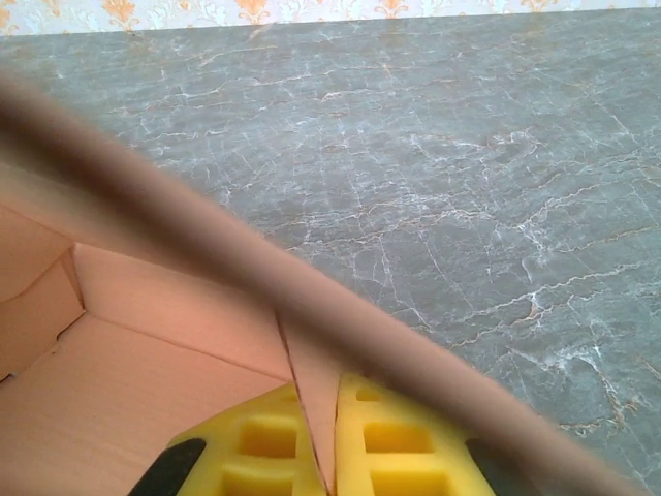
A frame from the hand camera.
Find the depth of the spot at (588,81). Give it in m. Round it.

about 0.31 metres

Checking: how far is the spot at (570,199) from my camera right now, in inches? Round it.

about 9 inches

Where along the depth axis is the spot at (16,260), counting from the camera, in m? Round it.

about 0.15 metres

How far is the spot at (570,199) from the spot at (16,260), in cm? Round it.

about 27 centimetres

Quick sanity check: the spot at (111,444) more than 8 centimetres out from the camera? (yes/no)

yes

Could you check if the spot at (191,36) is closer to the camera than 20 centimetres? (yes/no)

no

